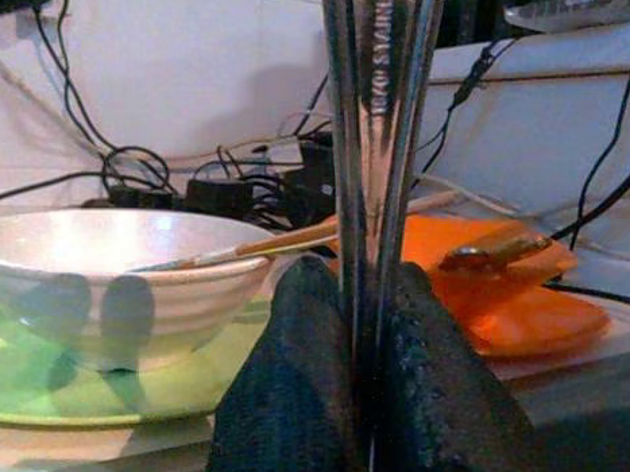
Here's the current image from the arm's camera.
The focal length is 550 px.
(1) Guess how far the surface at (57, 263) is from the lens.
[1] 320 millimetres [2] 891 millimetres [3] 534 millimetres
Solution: 1
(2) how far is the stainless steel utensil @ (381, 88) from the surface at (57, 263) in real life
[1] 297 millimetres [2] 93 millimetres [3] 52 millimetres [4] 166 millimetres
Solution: 1
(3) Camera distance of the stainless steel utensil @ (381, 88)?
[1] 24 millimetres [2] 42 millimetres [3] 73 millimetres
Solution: 3
